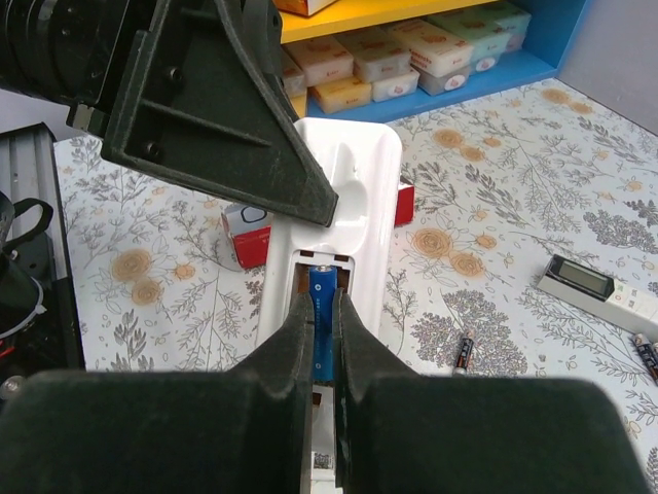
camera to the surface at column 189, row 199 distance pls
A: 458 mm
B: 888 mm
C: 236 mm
A
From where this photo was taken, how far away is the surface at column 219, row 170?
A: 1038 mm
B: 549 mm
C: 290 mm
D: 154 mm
D
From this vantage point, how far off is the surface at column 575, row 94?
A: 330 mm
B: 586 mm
B
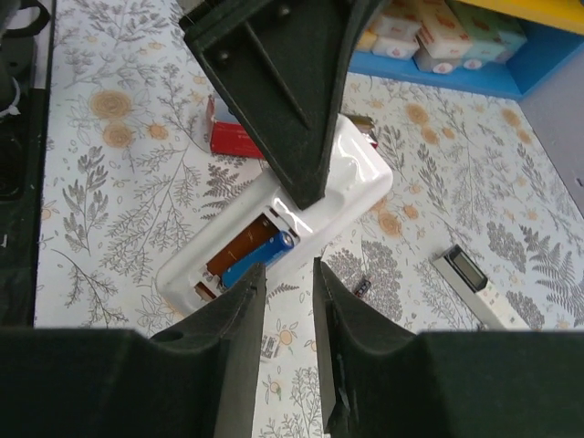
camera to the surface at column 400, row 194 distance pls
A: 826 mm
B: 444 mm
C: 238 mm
B
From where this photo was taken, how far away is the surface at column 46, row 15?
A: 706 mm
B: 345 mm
B
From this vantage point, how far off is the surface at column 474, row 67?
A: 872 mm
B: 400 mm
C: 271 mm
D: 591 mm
D
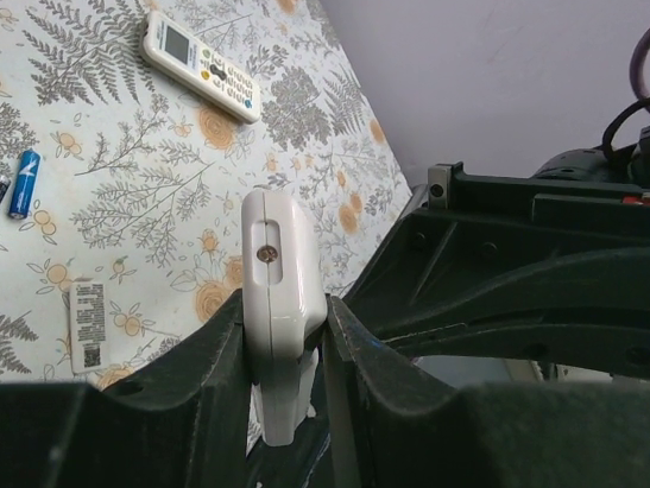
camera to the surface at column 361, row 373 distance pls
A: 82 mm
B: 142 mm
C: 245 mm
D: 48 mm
A
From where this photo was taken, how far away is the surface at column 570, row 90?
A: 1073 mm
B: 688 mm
B
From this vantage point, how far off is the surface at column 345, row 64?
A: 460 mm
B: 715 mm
B
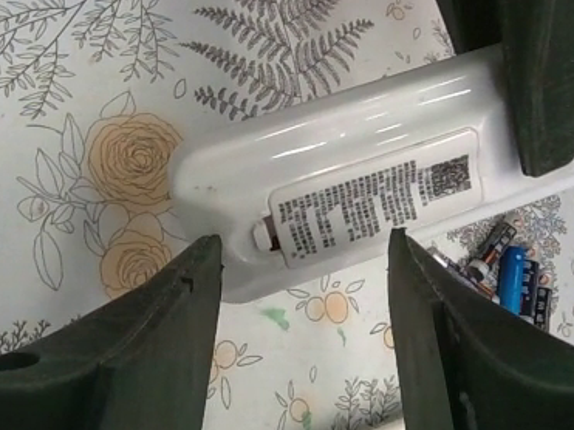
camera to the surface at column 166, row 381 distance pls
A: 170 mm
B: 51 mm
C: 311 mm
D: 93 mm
D
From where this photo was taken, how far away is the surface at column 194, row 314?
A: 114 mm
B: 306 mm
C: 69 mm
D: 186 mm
A
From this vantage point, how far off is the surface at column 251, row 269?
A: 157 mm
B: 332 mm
A
